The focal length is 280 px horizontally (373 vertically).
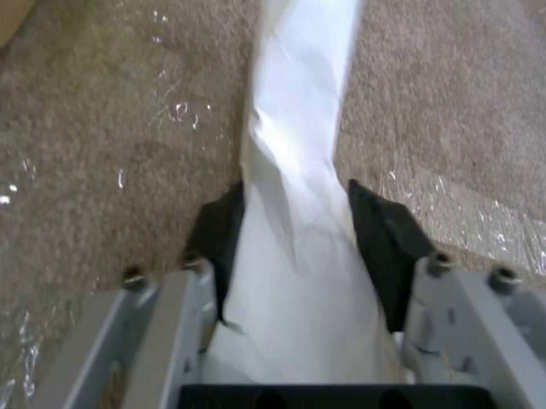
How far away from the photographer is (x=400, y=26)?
0.792 feet

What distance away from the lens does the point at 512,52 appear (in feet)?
1.10

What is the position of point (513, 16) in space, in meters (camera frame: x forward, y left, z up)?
(0.391, -0.339, 0.200)

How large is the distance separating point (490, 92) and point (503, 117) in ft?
0.07

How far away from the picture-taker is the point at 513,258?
193 mm

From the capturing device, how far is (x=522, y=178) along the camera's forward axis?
0.24 metres

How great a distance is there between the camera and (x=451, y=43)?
26.7 cm

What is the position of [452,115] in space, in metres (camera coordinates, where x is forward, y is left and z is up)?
(0.224, -0.145, 0.055)

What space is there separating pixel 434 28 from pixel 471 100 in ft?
0.21

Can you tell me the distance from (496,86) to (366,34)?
0.533 feet

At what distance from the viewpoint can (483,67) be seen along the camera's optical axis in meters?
0.28

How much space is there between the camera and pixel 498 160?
230 mm

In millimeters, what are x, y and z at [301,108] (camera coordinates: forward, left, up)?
(139, -14, 36)

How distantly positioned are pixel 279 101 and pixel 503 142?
22.5cm

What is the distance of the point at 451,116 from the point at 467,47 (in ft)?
0.33

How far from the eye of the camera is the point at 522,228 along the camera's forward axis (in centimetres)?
20.9

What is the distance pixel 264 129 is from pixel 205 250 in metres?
0.06

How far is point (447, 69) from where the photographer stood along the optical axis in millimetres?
246
